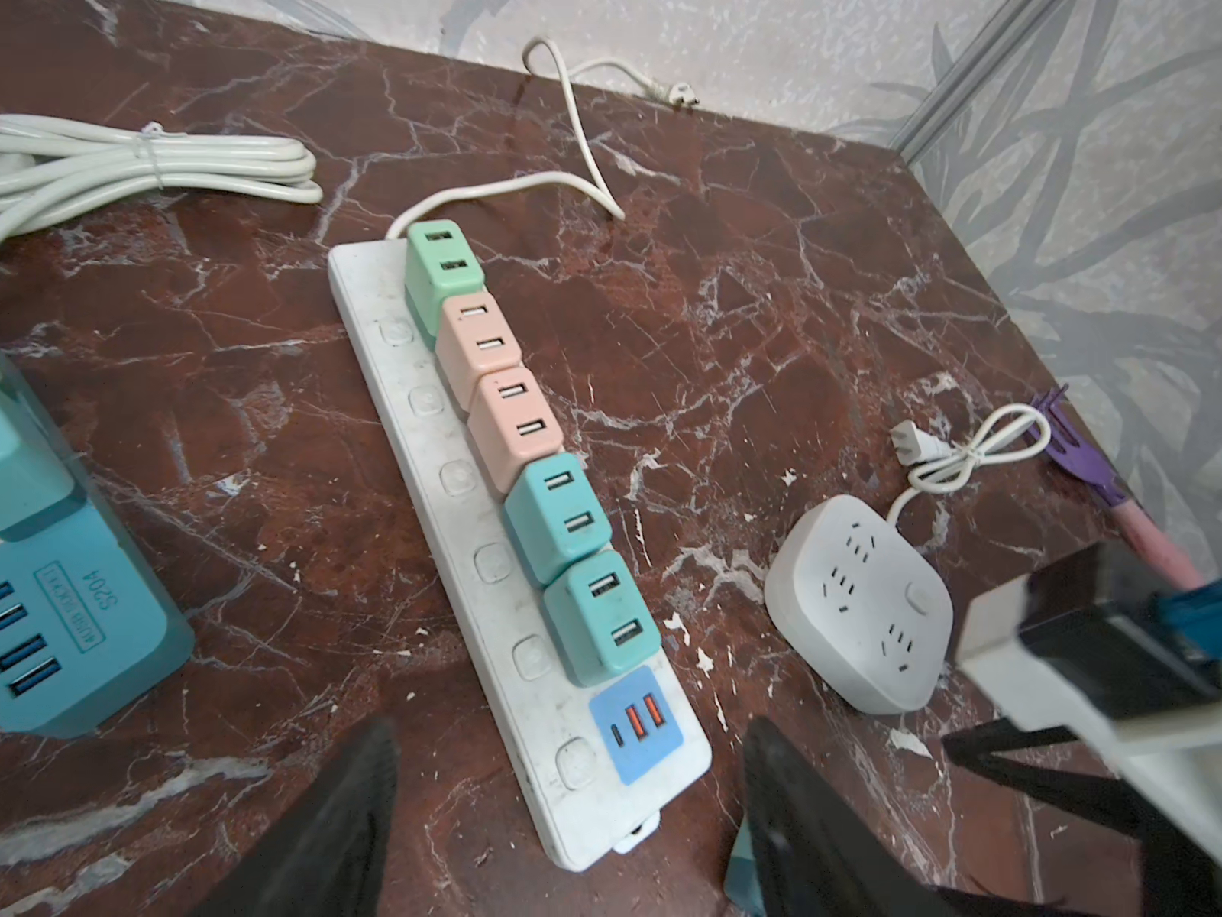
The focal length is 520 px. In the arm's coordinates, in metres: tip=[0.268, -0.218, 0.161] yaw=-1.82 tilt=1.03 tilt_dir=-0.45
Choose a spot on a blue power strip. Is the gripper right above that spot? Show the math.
Blue power strip: pixel (62, 622)
Going straight down, the gripper lands at: (452, 772)
Error right in the picture ≈ -0.142 m
Error up in the picture ≈ 0.041 m
Picture right, in the arm's axes = (cos(yaw), sin(yaw)) = (cos(-1.82), sin(-1.82)) = (-0.247, -0.969)
Picture up, in the arm's axes = (-sin(yaw), cos(yaw)) = (0.969, -0.247)
Move = error right · picture right + error up · picture up = -0.142 · (-0.247, -0.969) + 0.041 · (0.969, -0.247) = (0.075, 0.127) m
Target = tip + move = (0.268, -0.218) + (0.075, 0.127) = (0.343, -0.091) m
Distance to move = √(0.075² + 0.127²) = 0.147 m
Lined up (within 0.02 m)? 0.147 ≥ 0.02, so no
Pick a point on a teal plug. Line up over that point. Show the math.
Teal plug: pixel (606, 638)
Going straight down, the gripper lands at: (452, 772)
Error right in the picture ≈ 0.041 m
Error up in the picture ≈ 0.037 m
Picture right, in the arm's axes = (cos(yaw), sin(yaw)) = (cos(-1.82), sin(-1.82)) = (-0.247, -0.969)
Picture up, in the arm's axes = (-sin(yaw), cos(yaw)) = (0.969, -0.247)
Move = error right · picture right + error up · picture up = 0.041 · (-0.247, -0.969) + 0.037 · (0.969, -0.247) = (0.026, -0.049) m
Target = tip + move = (0.268, -0.218) + (0.026, -0.049) = (0.294, -0.267) m
Distance to move = √(0.026² + (-0.049)²) = 0.055 m
Lined up already (within 0.02 m)? 0.055 ≥ 0.02, so no
